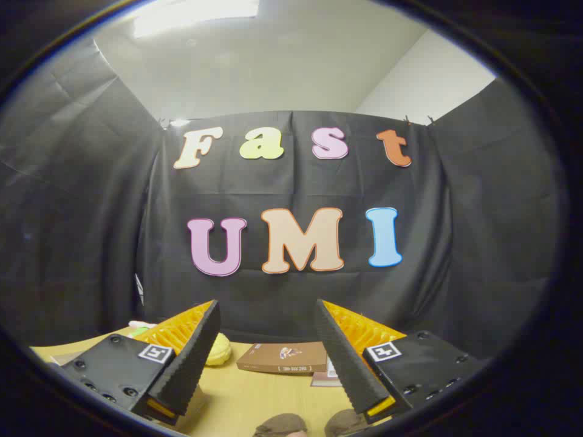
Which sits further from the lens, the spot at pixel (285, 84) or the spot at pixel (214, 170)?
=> spot at pixel (285, 84)
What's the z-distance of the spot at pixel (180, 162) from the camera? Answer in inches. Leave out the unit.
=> 39.0
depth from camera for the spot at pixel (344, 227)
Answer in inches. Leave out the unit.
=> 34.2
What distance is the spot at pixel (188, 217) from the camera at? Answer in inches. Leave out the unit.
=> 36.3
